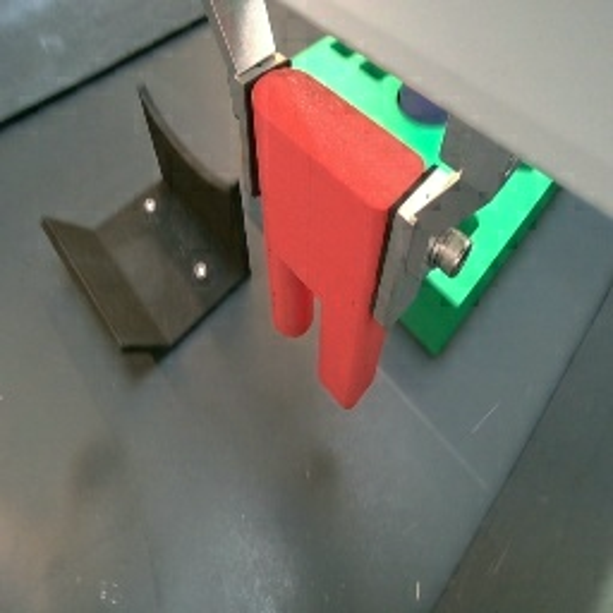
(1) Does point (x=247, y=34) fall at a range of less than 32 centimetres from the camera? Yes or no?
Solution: Yes.
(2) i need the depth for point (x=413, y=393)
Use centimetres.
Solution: About 26.3 centimetres.
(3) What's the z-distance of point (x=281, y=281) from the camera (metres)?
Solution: About 0.179 metres.
